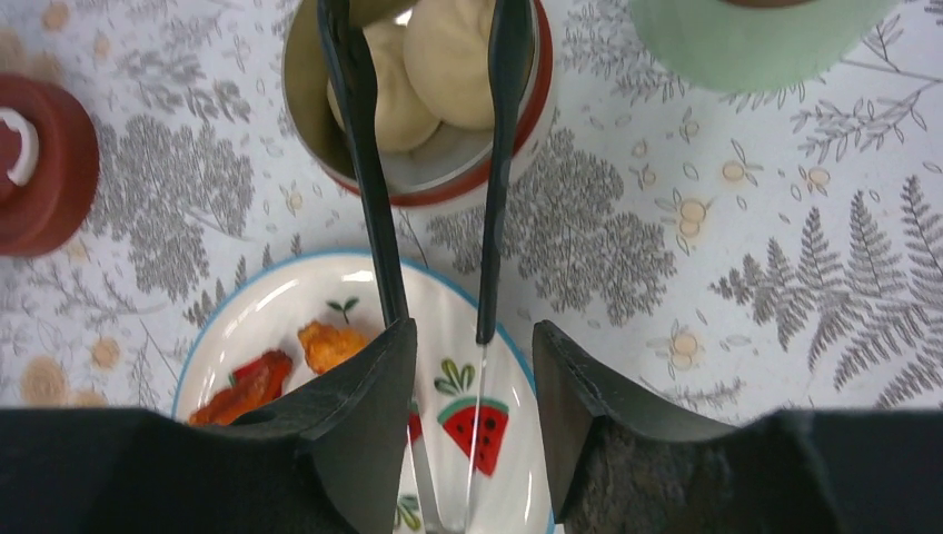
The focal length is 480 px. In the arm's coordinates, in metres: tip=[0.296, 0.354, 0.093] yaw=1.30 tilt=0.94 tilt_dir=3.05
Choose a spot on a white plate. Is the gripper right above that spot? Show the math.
White plate: at (319, 286)
Spot straight below the gripper: (519, 317)
Gap right in the picture ≈ -0.100 m
Gap up in the picture ≈ 0.016 m
Picture right, in the arm's axes = (cos(yaw), sin(yaw)) = (cos(1.30), sin(1.30)) = (0.267, 0.964)
Picture up, in the arm's axes = (-sin(yaw), cos(yaw)) = (-0.964, 0.267)
Move = gap right * picture right + gap up * picture up = -0.100 * (0.267, 0.964) + 0.016 * (-0.964, 0.267) = (-0.042, -0.092) m
Goal = tip + move = (0.296, 0.354) + (-0.042, -0.092) = (0.254, 0.262) m
Length of the move = sqrt((-0.042)^2 + (-0.092)^2) = 0.101 m
Lined up (within 0.02 m)? 0.101 >= 0.02, so no
